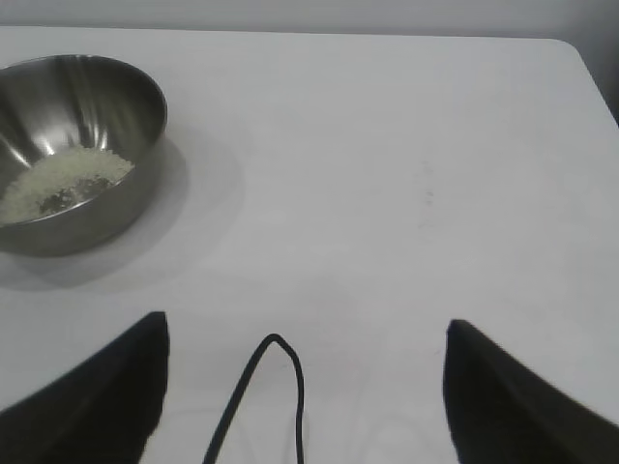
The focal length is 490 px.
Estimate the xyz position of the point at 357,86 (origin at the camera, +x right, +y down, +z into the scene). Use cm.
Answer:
(5.1, -15.4, 56.6)

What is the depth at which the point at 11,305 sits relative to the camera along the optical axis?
1.258 ft

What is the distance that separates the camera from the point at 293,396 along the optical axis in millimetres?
332

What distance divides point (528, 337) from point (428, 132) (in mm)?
233

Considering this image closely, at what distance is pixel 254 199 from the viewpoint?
0.451 m

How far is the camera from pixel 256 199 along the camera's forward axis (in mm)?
451

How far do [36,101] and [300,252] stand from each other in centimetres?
28.5

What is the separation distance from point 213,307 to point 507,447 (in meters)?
0.310

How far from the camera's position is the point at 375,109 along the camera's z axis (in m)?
0.535

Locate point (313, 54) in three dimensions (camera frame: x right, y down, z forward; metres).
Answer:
(0.001, -0.206, 0.614)

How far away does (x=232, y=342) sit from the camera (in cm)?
35.9

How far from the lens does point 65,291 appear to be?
15.39 inches

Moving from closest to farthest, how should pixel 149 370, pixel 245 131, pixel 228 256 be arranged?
pixel 149 370 < pixel 228 256 < pixel 245 131

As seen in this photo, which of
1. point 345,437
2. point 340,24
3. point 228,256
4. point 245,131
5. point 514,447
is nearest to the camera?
point 514,447

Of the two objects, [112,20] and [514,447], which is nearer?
[514,447]

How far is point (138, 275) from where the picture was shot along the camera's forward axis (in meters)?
0.399

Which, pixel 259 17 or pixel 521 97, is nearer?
pixel 521 97

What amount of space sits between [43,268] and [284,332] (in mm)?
207

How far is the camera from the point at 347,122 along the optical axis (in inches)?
20.54

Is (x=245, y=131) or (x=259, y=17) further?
(x=259, y=17)

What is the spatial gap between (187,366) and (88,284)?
11.3 centimetres

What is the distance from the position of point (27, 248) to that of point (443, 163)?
1.172 feet

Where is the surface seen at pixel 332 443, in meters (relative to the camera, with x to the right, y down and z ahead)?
(0.012, 0.139, 0.312)
